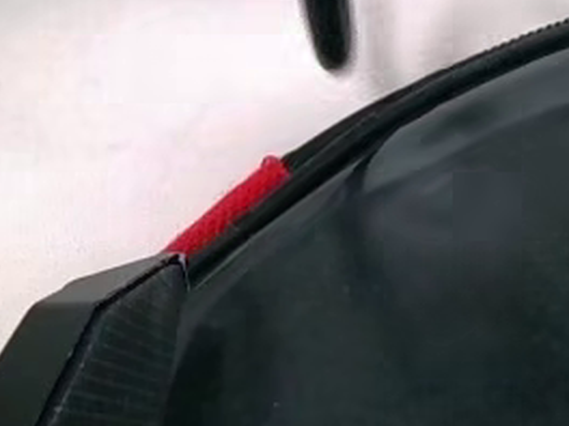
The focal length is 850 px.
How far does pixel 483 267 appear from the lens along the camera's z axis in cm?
10.3

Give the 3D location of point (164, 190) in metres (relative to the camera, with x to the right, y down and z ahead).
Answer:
(-0.018, -0.004, 0.134)

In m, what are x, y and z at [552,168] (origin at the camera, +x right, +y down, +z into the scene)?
(0.035, -0.006, 0.110)

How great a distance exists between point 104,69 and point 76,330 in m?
0.088

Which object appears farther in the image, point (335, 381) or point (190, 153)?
point (190, 153)

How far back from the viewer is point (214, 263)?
0.108 metres

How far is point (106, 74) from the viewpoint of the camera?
0.154 meters

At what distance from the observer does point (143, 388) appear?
82 millimetres

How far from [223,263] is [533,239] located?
39mm

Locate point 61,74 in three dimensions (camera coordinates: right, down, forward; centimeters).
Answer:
(-4.0, -2.5, 15.6)

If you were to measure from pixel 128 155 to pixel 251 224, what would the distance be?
3.9cm

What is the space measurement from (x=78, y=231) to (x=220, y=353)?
0.040 metres

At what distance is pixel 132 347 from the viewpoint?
0.081 m

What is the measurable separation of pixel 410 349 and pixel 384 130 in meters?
0.031

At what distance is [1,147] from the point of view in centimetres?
14.8

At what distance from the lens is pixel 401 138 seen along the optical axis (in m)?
0.115

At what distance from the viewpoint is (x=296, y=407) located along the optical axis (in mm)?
97

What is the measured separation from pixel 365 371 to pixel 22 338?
1.56 inches

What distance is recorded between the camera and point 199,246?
109 millimetres
